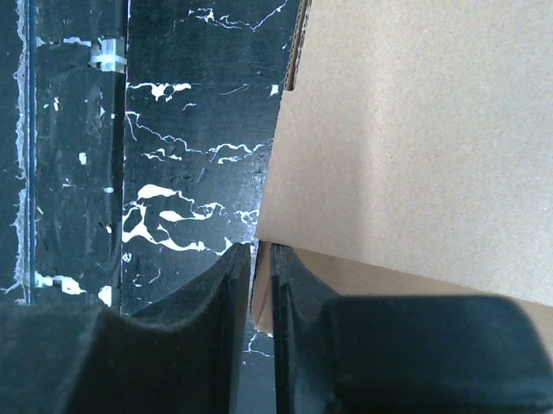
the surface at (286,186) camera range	13.2 cm
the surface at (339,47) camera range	12.4 cm
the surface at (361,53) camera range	12.4 cm
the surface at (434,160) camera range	12.5 cm
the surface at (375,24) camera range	12.3 cm
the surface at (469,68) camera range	12.2 cm
